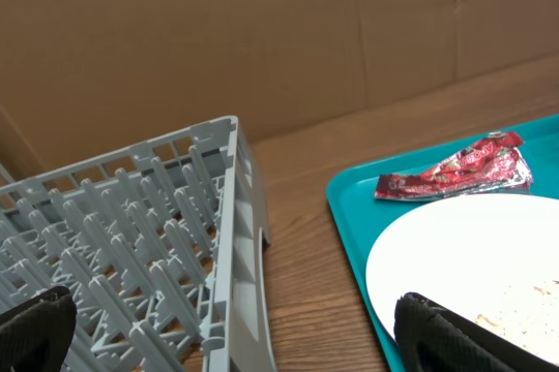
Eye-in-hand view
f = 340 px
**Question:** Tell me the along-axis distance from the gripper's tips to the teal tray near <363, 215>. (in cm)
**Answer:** 23.7

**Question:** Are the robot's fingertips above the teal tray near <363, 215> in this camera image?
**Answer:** no

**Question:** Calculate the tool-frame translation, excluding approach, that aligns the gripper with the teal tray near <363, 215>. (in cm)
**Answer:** 13.5 to the right, 11.3 down

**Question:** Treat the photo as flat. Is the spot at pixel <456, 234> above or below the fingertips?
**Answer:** above

